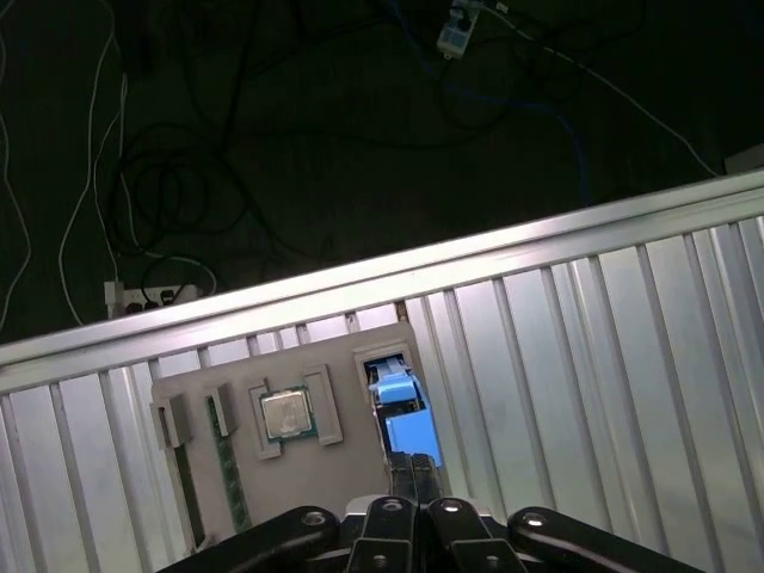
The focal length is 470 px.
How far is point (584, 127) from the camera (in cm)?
122.2
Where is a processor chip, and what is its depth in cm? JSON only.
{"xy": [288, 414], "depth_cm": 34.9}
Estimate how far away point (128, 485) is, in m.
0.365
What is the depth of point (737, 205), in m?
0.378
